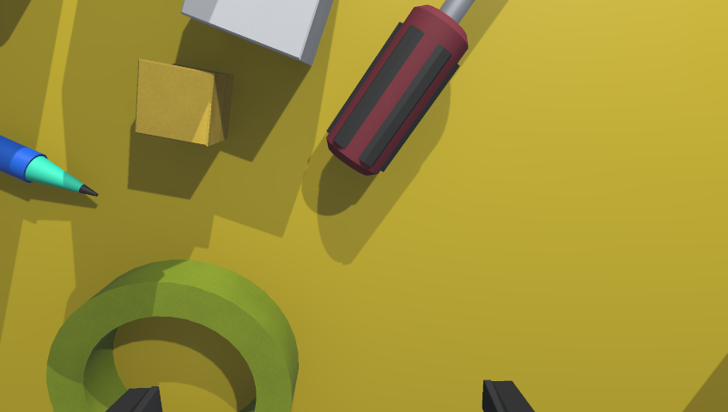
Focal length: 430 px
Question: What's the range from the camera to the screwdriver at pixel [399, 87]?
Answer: The camera is 15.6 centimetres from the screwdriver at pixel [399, 87].

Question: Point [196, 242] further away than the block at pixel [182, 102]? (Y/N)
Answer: Y

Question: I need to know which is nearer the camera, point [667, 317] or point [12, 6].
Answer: The nearer one is point [12, 6].

